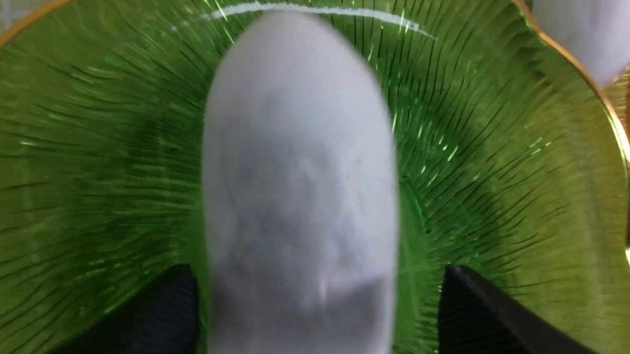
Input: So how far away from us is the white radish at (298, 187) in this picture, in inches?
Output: Looks like 4.4 in.
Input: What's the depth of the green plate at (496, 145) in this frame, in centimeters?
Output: Its depth is about 19.8 cm.
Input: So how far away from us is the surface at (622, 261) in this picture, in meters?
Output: Close to 0.179 m.
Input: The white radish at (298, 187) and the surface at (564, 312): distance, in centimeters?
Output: Best guess: 14.3 cm.
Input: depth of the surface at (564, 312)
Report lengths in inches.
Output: Its depth is about 7.6 in.
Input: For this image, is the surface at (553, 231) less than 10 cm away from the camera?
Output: no
